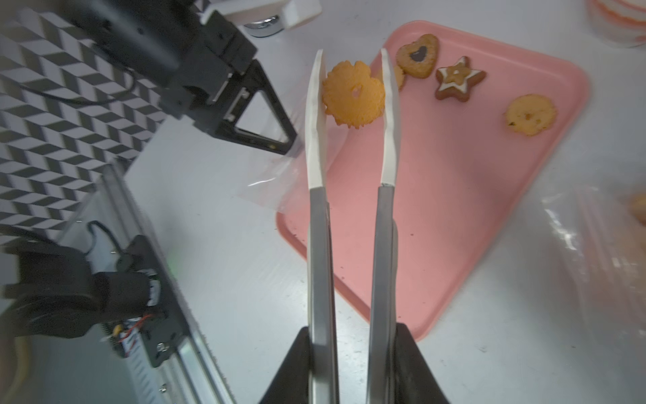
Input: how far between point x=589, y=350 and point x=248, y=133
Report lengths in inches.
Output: about 12.8in
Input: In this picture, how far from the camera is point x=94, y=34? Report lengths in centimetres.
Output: about 13.9cm
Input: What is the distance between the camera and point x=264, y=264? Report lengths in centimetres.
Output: about 29.2cm
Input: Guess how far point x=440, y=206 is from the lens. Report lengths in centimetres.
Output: about 23.6cm
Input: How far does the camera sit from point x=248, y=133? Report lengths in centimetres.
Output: about 20.6cm
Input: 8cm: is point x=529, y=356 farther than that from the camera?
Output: yes
